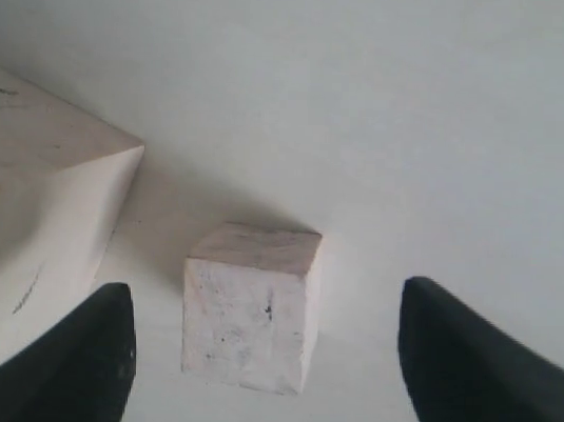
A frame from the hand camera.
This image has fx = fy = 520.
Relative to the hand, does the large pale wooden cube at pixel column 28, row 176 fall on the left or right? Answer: left
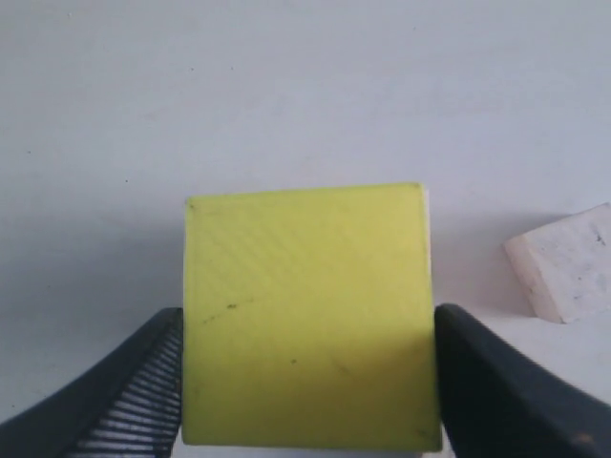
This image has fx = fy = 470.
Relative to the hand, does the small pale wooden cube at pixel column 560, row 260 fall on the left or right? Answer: right
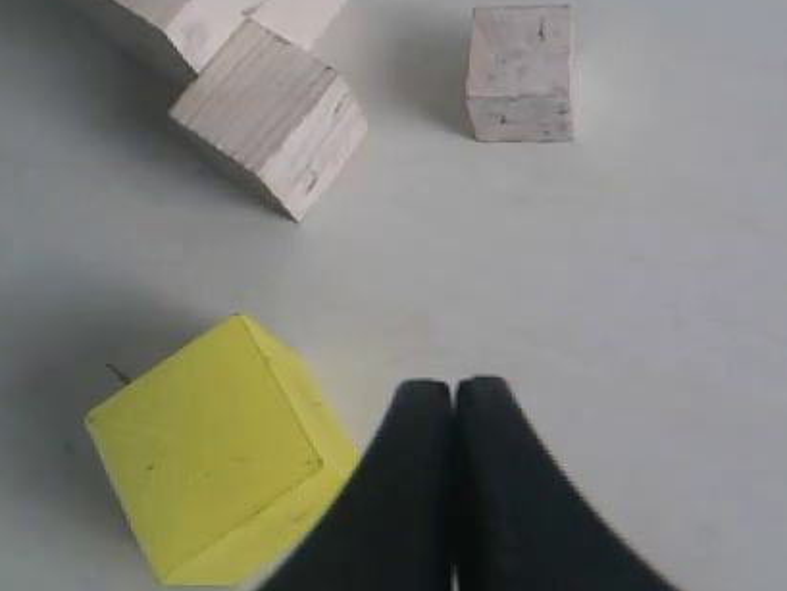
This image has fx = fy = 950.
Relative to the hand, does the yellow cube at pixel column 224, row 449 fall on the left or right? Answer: left
